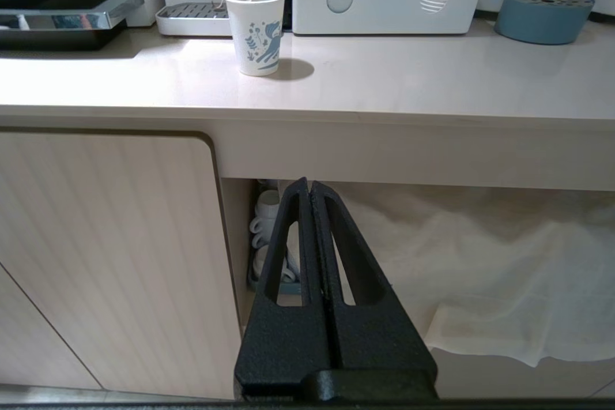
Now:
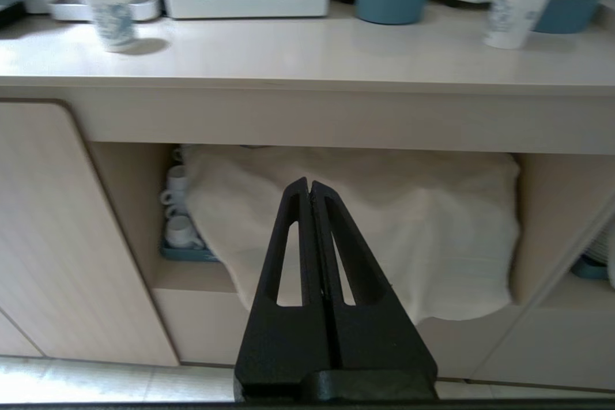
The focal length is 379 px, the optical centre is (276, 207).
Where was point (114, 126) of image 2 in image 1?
[257, 162]
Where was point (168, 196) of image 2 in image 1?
[257, 224]
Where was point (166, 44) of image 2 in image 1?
[312, 67]
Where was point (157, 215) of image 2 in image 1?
[246, 244]
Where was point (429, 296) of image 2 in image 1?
[551, 335]
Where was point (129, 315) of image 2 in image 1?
[212, 352]
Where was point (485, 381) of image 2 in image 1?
out of view
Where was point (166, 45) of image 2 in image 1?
[312, 69]
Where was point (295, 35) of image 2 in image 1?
[448, 57]
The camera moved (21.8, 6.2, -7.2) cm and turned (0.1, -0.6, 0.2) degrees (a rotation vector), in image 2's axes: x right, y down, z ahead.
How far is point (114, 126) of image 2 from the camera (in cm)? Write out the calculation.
In image 1: (257, 162)
Lens distortion: small
Without the rotation = (257, 162) rotated by (-0.1, 0.6, -0.2) degrees = (261, 163)
Disparity in x = 261 - 114 = 147 px
Pixels from centre = 261 - 276 = -15 px
Depth = (focal length * move right - pixels from centre * move ahead) / disparity = (379 * 21.8 - (-15) * (-7.2)) / 147 = (8262.2 - 108) / 147 = 8154.2 / 147 = 55.5 cm
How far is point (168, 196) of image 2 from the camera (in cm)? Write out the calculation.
In image 1: (257, 224)
Lens distortion: small
Without the rotation = (257, 224) rotated by (-0.1, 0.6, -0.2) degrees = (261, 225)
Disparity in x = 261 - 168 = 93 px
Pixels from centre = 261 - 276 = -15 px
Depth = (focal length * move right - pixels from centre * move ahead) / disparity = (379 * 21.8 - (-15) * (-7.2)) / 93 = (8262.2 - 108) / 93 = 8154.2 / 93 = 87.7 cm
